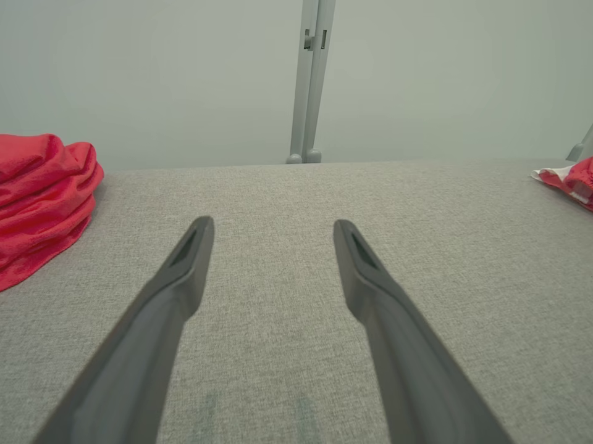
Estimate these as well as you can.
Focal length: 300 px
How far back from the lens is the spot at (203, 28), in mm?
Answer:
I'd estimate 506 millimeters.
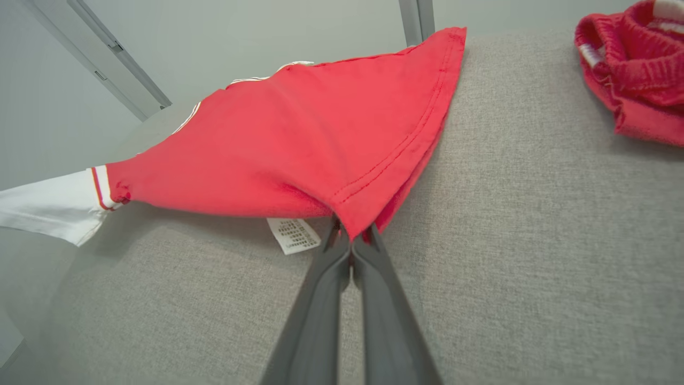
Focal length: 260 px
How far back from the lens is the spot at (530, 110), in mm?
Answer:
I'd estimate 188 millimeters.
